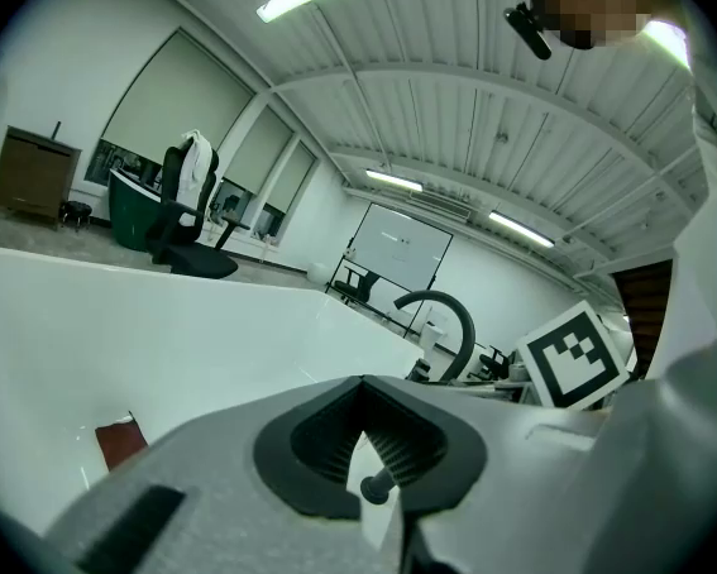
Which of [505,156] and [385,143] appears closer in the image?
[505,156]

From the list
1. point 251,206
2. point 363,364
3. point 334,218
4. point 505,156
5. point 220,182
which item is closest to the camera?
point 363,364

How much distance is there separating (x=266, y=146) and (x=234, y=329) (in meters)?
3.498

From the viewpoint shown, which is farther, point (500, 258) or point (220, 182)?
point (500, 258)

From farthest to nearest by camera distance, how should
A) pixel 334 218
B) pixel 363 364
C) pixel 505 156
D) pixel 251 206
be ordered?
pixel 334 218, pixel 251 206, pixel 505 156, pixel 363 364

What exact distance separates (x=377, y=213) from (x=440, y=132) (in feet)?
4.655

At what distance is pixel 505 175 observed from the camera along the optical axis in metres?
2.064

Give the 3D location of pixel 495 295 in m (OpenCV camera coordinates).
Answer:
(2.888, 0.182, 3.541)

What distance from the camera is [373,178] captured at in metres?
4.131

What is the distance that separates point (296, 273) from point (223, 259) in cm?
332.2

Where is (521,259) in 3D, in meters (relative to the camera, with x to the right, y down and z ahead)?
(3.478, -0.571, 3.322)

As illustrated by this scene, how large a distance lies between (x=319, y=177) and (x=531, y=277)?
5155mm

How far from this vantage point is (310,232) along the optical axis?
4.485m

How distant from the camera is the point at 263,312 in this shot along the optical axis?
2.546 ft

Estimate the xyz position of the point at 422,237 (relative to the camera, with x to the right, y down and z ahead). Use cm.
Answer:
(83.0, -64.3, 234.1)

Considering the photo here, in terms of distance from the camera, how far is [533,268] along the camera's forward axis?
3.237 meters

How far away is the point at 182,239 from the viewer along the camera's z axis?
41.87 inches

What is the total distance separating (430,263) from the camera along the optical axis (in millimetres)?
2305

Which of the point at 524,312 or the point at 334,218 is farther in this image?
the point at 334,218

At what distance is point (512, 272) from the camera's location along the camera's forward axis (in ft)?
11.230

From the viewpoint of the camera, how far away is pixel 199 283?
19.33 inches

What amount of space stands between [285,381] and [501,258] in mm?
4474

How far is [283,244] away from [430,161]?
330.5 cm
